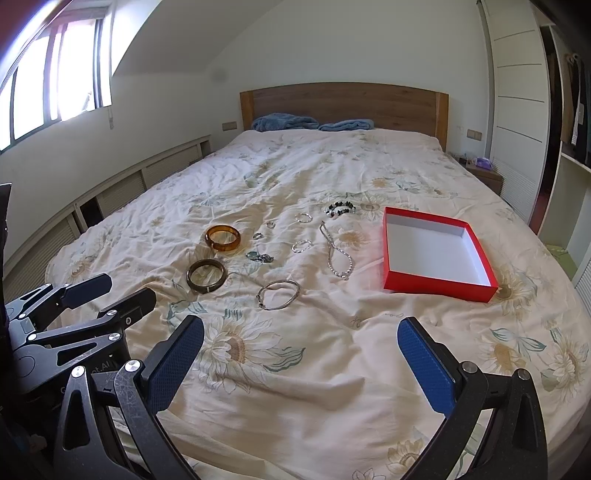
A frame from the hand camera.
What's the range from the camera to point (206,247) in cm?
43.7
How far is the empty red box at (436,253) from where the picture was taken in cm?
39.5
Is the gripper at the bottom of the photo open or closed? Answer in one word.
Open
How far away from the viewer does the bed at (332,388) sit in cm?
20.6
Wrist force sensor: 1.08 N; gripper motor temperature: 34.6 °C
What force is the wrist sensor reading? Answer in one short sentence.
The wrist force sensor reads 1.08 N.
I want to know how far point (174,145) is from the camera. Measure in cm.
164.5
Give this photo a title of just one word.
Jewellery
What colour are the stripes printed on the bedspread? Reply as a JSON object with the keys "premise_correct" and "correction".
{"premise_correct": false, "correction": "The bedspread has a floral pattern, not stripes."}
